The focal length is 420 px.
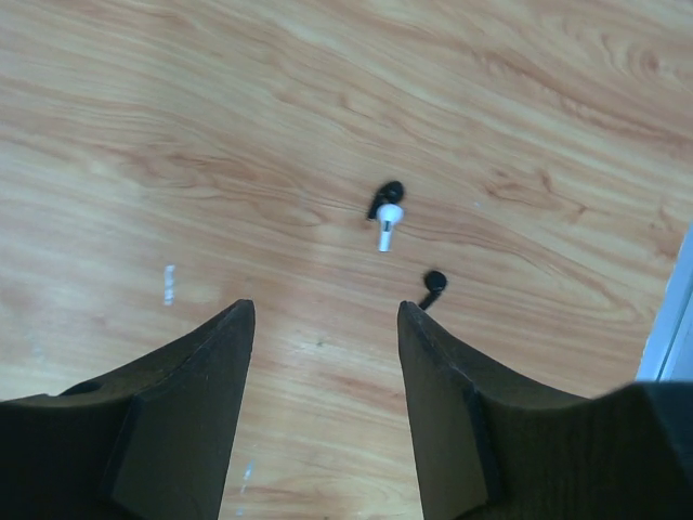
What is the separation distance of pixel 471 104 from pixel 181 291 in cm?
23.6

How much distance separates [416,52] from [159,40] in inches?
6.45

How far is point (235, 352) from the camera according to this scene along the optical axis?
4.84 inches

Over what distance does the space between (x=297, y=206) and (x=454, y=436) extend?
22.0 centimetres

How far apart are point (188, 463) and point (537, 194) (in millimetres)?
302

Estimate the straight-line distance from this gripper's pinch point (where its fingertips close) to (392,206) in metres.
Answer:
0.151

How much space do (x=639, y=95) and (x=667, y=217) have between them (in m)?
0.100

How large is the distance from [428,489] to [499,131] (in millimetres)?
265

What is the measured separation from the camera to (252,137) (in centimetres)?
27.0

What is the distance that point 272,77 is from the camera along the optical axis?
26.8 cm

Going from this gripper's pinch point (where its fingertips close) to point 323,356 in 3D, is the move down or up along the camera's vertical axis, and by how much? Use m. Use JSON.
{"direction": "down", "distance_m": 0.051}

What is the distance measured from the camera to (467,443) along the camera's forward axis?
69 mm

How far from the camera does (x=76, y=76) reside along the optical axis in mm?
247

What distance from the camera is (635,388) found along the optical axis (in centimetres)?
3.5

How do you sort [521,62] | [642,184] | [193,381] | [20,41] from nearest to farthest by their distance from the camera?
[193,381]
[20,41]
[521,62]
[642,184]

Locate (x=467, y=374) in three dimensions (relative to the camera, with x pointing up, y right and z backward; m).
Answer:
(-0.023, 0.025, -0.084)

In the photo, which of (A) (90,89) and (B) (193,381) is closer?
(B) (193,381)

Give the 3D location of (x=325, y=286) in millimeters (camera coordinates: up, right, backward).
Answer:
(-20, -12, -291)

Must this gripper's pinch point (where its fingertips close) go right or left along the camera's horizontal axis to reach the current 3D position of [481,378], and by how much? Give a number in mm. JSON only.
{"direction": "right", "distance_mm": 33}

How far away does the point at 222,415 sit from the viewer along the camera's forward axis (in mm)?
110

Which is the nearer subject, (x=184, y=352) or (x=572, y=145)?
(x=184, y=352)

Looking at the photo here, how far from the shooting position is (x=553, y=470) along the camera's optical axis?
0.048 metres

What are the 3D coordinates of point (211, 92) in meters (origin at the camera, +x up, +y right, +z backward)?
(0.103, -0.082, -0.262)

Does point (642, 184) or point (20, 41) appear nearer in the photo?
point (20, 41)

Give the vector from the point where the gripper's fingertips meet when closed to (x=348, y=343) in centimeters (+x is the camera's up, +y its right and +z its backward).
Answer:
(-4.2, 1.0, -15.0)

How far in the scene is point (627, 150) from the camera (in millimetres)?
324

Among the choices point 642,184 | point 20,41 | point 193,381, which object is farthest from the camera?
point 642,184
